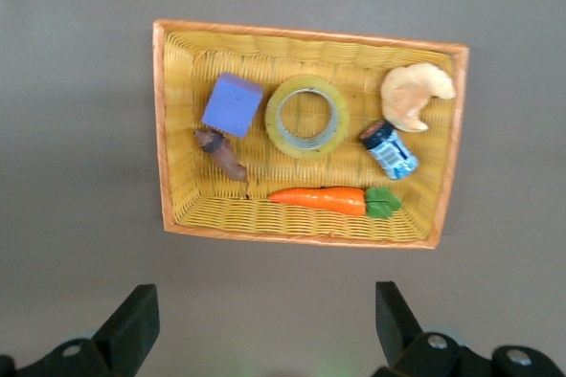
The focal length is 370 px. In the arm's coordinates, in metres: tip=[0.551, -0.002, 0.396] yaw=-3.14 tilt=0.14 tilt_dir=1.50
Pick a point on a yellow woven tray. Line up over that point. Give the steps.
Yellow woven tray: pixel (204, 205)
Spot straight below the gripper: (284, 130)
Error right in the image ≈ -0.120 m
Error up in the image ≈ -0.114 m
Image right, in the arm's axes = (cos(yaw), sin(yaw)) = (cos(-3.14), sin(-3.14)) = (-1.000, -0.002)
Image up, in the arm's axes = (-sin(yaw), cos(yaw)) = (0.002, -1.000)
Move = error right * image right + error up * image up = -0.120 * (-1.000, -0.002) + (-0.114) * (0.002, -1.000) = (0.120, 0.114) m
New position = tip + move = (0.551, -0.002) + (0.120, 0.114) = (0.671, 0.112) m
Distance to move = sqrt(0.120^2 + 0.114^2) = 0.166 m
Lined up before the move (within 0.02 m)? 0.166 >= 0.02, so no
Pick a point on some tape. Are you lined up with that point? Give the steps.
Tape: pixel (300, 147)
Spot straight below the gripper: (284, 130)
Error right in the image ≈ 0.022 m
Error up in the image ≈ -0.024 m
Image right, in the arm's axes = (cos(yaw), sin(yaw)) = (cos(-3.14), sin(-3.14)) = (-1.000, -0.002)
Image up, in the arm's axes = (-sin(yaw), cos(yaw)) = (0.002, -1.000)
Move = error right * image right + error up * image up = 0.022 * (-1.000, -0.002) + (-0.024) * (0.002, -1.000) = (-0.022, 0.024) m
New position = tip + move = (0.551, -0.002) + (-0.022, 0.024) = (0.529, 0.022) m
Distance to move = sqrt((-0.022)^2 + 0.024^2) = 0.033 m
Lined up (within 0.02 m)? 0.033 >= 0.02, so no
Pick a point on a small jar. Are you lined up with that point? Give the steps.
Small jar: pixel (380, 140)
Spot straight below the gripper: (284, 130)
Error right in the image ≈ 0.132 m
Error up in the image ≈ -0.014 m
Image right, in the arm's axes = (cos(yaw), sin(yaw)) = (cos(-3.14), sin(-3.14)) = (-1.000, -0.002)
Image up, in the arm's axes = (-sin(yaw), cos(yaw)) = (0.002, -1.000)
Move = error right * image right + error up * image up = 0.132 * (-1.000, -0.002) + (-0.014) * (0.002, -1.000) = (-0.132, 0.014) m
New position = tip + move = (0.551, -0.002) + (-0.132, 0.014) = (0.419, 0.012) m
Distance to move = sqrt((-0.132)^2 + 0.014^2) = 0.133 m
Lined up (within 0.02 m)? 0.133 >= 0.02, so no
